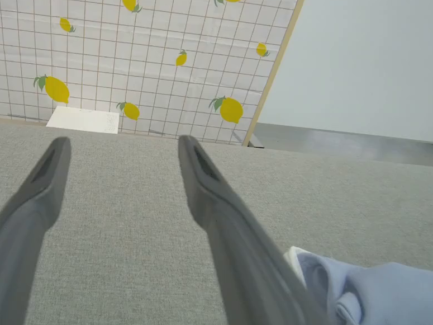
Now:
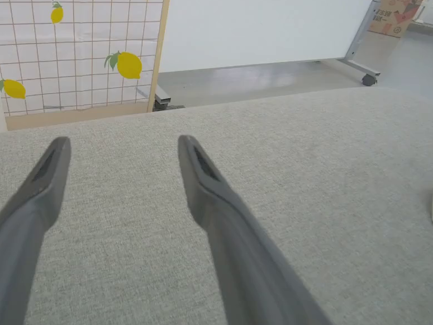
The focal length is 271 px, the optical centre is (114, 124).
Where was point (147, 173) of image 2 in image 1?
[259, 182]
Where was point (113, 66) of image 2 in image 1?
[216, 108]
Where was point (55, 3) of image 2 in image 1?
[181, 50]
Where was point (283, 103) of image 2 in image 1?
[378, 165]
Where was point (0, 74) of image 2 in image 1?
[125, 98]
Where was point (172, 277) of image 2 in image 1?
[276, 237]
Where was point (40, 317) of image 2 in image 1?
[198, 231]
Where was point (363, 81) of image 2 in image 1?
out of view
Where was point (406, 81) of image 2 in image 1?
out of view
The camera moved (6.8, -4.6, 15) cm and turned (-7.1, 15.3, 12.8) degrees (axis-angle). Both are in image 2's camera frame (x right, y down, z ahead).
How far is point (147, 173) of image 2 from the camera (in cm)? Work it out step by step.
Match in image 1: (259, 182)
Lens distortion: small
Corrected for the turn = (259, 182) rotated by (7.1, -15.3, -12.8) degrees = (180, 122)
Shift in y = 122 − 173 = -51 px
Pixels from centre = 122 − 124 = -2 px
Depth = (focal length × move down − pixels from centre × move ahead) / shift = (271 × (-4.6) − (-2) × 15) / (-51) = (-1246.6 − (-30)) / (-51) = -1216.6 / (-51) = 23.9 cm
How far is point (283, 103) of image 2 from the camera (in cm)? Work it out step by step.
Match in image 1: (378, 165)
Lens distortion: too large to triangulate
Depth by eye ≈ 38.2 cm
